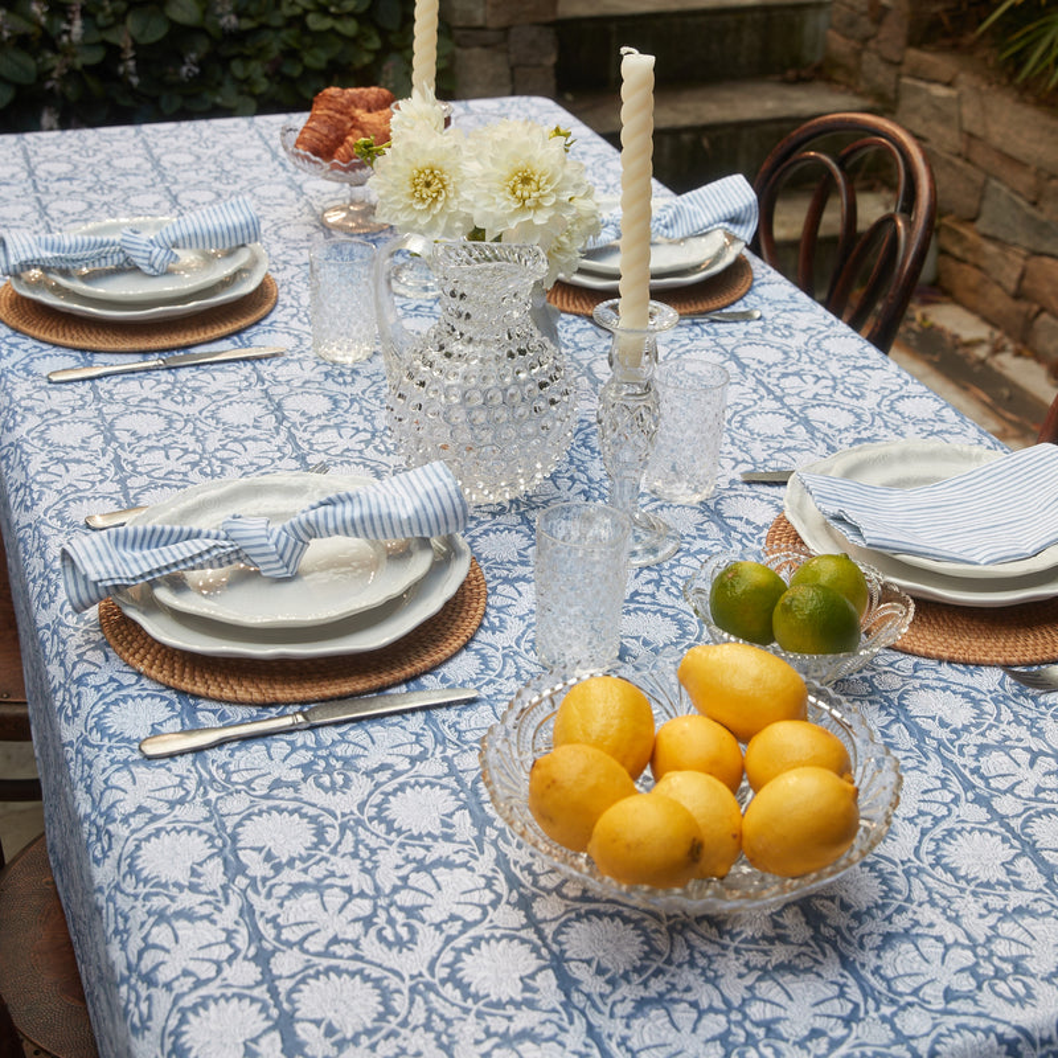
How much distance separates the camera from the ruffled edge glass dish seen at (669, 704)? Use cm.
Maybe 131cm.
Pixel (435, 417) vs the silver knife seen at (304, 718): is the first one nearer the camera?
No.
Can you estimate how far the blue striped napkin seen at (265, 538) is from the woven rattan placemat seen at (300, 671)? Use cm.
Straight line: 10cm.
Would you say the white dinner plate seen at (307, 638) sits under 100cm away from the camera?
No.
